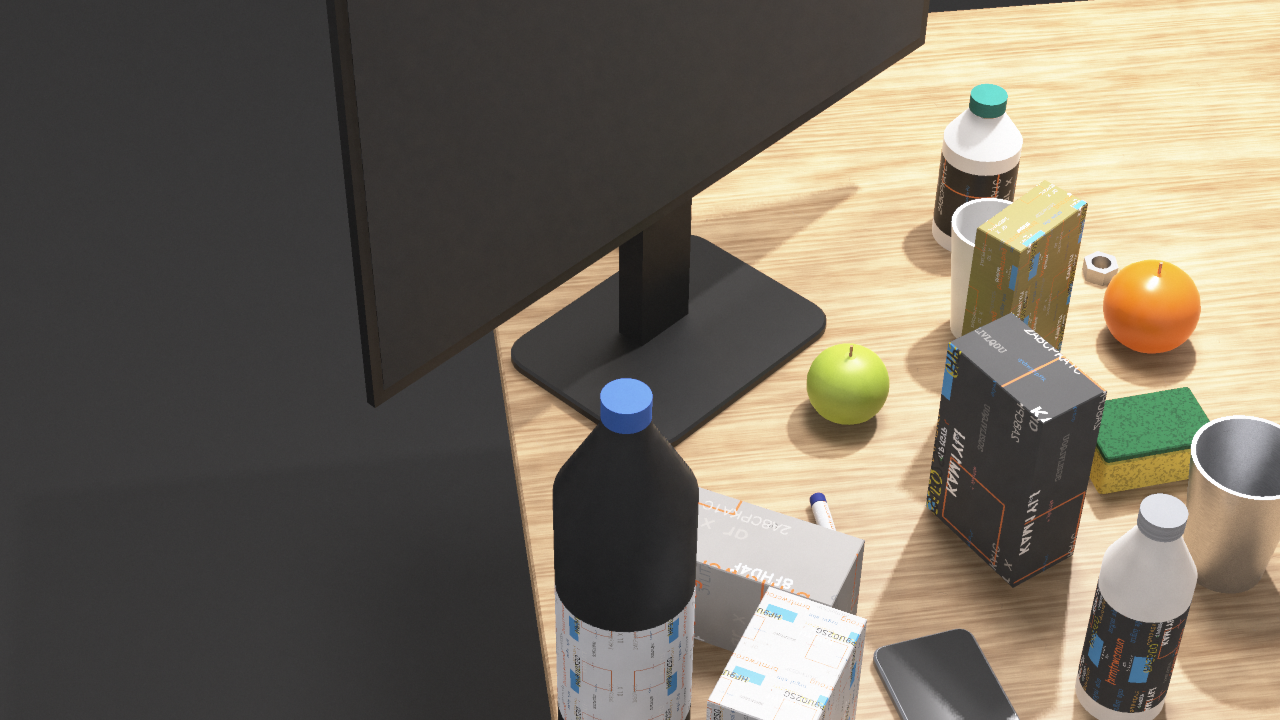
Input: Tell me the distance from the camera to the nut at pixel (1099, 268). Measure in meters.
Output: 1.81 m.
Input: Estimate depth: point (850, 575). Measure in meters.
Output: 1.48 m.
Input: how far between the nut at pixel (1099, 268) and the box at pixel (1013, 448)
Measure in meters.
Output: 0.36 m.
